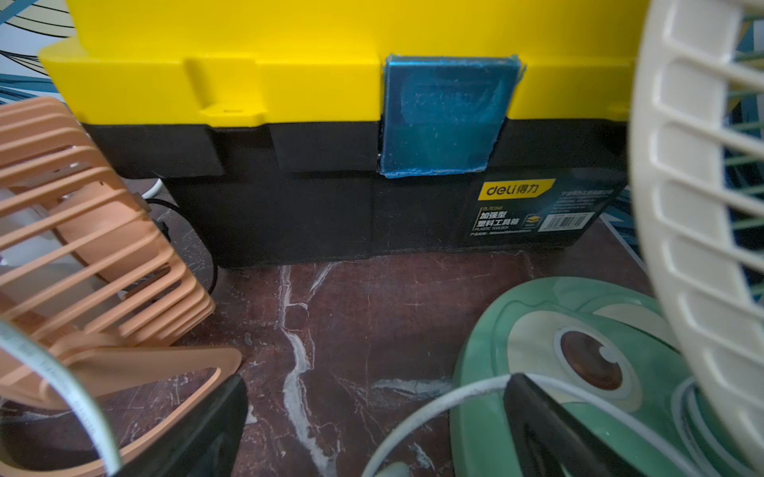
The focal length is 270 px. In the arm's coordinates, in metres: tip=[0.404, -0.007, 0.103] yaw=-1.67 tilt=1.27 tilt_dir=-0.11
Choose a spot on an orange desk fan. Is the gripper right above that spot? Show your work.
Orange desk fan: at (102, 293)
Spot straight below the gripper: (371, 446)
Offset right in the picture ≈ -0.107 m
Offset up in the picture ≈ 0.026 m
Picture right, in the arm's axes = (cos(yaw), sin(yaw)) = (cos(-1.67), sin(-1.67)) = (-0.099, -0.995)
Picture up, in the arm's axes = (-sin(yaw), cos(yaw)) = (0.995, -0.099)
Move = offset right * picture right + offset up * picture up = -0.107 * (-0.099, -0.995) + 0.026 * (0.995, -0.099) = (0.036, 0.104) m
Goal = tip + move = (0.404, -0.007) + (0.036, 0.104) = (0.440, 0.097) m
Distance to move = sqrt(0.036^2 + 0.104^2) = 0.110 m
Lined up (within 0.02 m)? 0.110 >= 0.02, so no
